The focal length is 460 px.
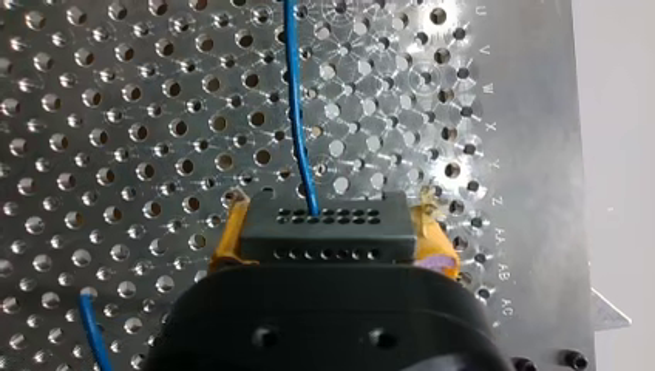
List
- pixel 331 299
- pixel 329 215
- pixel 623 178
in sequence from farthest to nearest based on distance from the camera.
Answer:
pixel 623 178 > pixel 329 215 > pixel 331 299

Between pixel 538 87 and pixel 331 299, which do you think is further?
pixel 538 87

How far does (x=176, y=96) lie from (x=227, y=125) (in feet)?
0.10

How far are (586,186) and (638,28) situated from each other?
0.09m

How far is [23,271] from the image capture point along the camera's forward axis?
0.24m

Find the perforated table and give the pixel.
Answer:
(116, 116)

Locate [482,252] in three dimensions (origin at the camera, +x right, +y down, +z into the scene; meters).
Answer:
(0.086, 0.034, 0.255)

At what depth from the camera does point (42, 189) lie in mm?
238

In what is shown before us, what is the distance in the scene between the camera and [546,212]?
255 mm

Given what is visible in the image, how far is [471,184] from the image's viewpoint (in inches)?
9.91

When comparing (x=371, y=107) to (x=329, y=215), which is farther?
(x=371, y=107)

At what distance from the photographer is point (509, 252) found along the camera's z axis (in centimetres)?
25.6

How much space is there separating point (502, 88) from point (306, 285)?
0.20m

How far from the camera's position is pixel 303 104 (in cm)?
24.1

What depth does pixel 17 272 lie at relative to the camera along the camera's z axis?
0.24 meters

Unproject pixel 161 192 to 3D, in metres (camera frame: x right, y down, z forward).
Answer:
(-0.086, 0.001, 0.241)

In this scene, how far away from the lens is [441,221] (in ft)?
0.83
